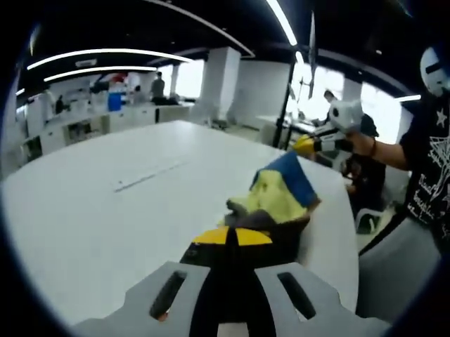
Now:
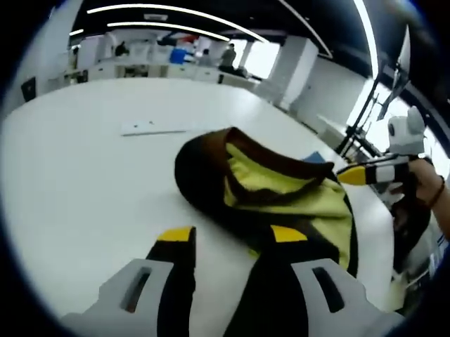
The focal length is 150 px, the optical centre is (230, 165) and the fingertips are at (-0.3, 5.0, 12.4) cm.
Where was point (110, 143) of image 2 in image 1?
[109, 201]
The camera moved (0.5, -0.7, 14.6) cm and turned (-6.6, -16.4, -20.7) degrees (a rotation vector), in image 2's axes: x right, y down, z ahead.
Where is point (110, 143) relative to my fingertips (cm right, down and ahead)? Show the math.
Same point in image 1: (109, 201)
Lens distortion: too large to triangulate
Depth by eye: about 18.8 cm
Right of the camera: about -19.9 cm
Down from the camera: about -3.6 cm
Offset = (right, down, depth) - fingertips = (-19.9, -3.6, 18.8) - (-0.3, 5.0, 12.4) = (-19.6, -8.6, 6.4) cm
Is that point where the fingertips would close? no
